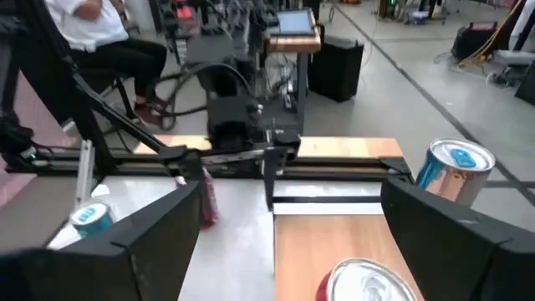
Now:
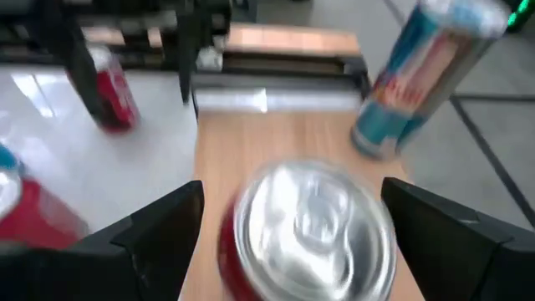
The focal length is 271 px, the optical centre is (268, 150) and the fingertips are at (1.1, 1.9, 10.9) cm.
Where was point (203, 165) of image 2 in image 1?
[280, 263]
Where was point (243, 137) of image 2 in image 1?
[310, 239]
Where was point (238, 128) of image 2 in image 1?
[306, 231]
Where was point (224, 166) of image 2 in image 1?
[298, 264]
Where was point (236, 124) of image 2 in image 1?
[304, 228]
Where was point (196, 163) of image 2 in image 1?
[274, 262]
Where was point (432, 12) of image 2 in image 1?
[438, 154]
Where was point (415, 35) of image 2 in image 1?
[432, 166]
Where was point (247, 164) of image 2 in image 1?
[315, 261]
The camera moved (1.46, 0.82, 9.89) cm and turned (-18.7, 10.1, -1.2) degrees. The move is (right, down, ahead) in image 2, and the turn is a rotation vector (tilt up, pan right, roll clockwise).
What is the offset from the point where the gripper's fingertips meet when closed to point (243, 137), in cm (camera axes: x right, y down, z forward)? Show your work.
In image 1: (310, 239)
Lens distortion: small
With the camera's turn undone = (310, 239) rotated by (18.7, -10.1, 1.2) degrees = (260, 147)
Shift in x = 260 − 243 = 17 px
Pixels from centre = 260 − 268 = -8 px
Depth = (focal length × move right − pixels from centre × move ahead) ÷ shift = (271 × 1.46 − (-8) × 9.89) ÷ 17 = (395.66 − (-79.12)) ÷ 17 = 474.78 ÷ 17 = 27.9 cm
Right of the camera = (x − centre x) × depth ÷ focal length = (243 − 268) × 27.9 ÷ 271 = -2.6 cm
Down from the camera = (y − centre y) × depth ÷ focal length = (137 − 150) × 27.9 ÷ 271 = -1.3 cm
Offset = (right, down, depth) − fingertips = (-2.6, -1.3, 27.9) − (1.1, 1.9, 10.9) = (-3.7, -3.2, 17.0) cm
If I closed now, would that point be between the fingertips? no
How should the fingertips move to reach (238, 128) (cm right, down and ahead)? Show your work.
In image 1: (306, 231)
Lens distortion: small
With the camera's turn undone = (306, 231) rotated by (18.7, -10.1, 1.2) degrees = (256, 140)
Shift in x = 256 − 238 = 18 px
Pixels from centre = 256 − 268 = -12 px
Depth = (focal length × move right − pixels from centre × move ahead) ÷ shift = (271 × 1.46 − (-12) × 9.89) ÷ 18 = (395.66 − (-118.68)) ÷ 18 = 514.34 ÷ 18 = 28.6 cm
Right of the camera = (x − centre x) × depth ÷ focal length = (238 − 268) × 28.6 ÷ 271 = -3.2 cm
Down from the camera = (y − centre y) × depth ÷ focal length = (128 − 150) × 28.6 ÷ 271 = -2.3 cm
Offset = (right, down, depth) − fingertips = (-3.2, -2.3, 28.6) − (1.1, 1.9, 10.9) = (-4.3, -4.2, 17.7) cm
If I closed now, would that point be between the fingertips? no
